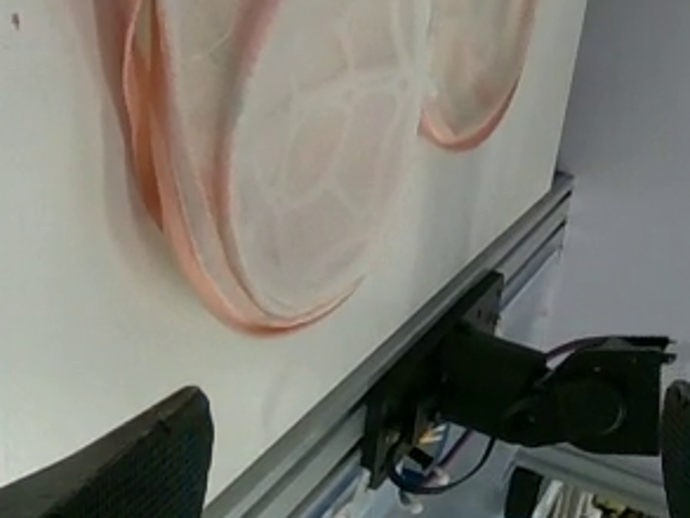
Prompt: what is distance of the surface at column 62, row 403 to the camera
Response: approximately 28.2 cm

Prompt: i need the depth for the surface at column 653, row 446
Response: approximately 51.2 cm

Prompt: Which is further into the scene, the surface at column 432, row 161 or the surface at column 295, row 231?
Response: the surface at column 432, row 161

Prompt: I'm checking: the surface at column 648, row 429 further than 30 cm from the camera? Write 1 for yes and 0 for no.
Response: 1

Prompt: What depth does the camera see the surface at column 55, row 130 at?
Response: approximately 24.8 cm

